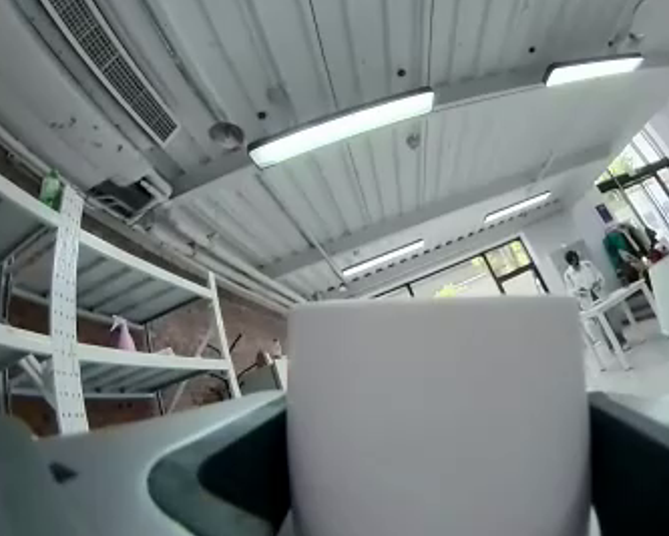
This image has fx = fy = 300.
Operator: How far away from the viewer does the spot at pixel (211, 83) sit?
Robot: 171 centimetres or so.
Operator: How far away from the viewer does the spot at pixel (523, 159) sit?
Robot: 324 centimetres or so.
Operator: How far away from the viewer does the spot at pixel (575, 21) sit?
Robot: 144 centimetres or so.
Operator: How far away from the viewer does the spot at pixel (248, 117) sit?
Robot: 201 centimetres or so.
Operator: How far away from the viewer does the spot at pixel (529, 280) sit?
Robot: 466 centimetres or so.
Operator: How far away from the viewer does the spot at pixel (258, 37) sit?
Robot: 150 centimetres or so.
